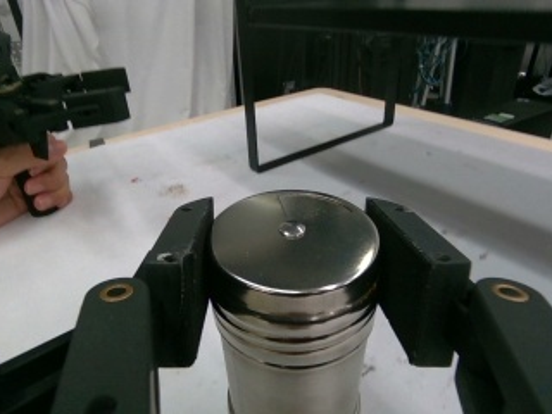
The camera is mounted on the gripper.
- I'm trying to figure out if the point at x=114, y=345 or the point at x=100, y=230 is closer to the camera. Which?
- The point at x=114, y=345
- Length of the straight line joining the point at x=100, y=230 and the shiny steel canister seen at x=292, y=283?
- 0.270 meters
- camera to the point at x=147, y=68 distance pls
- 1.598 meters
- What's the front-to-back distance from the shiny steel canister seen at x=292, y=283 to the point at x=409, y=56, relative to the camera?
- 1.954 meters
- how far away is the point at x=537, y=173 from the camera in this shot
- 0.353 meters
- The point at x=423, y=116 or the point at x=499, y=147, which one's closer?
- The point at x=499, y=147
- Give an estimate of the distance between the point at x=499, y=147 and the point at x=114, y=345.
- 0.449 meters
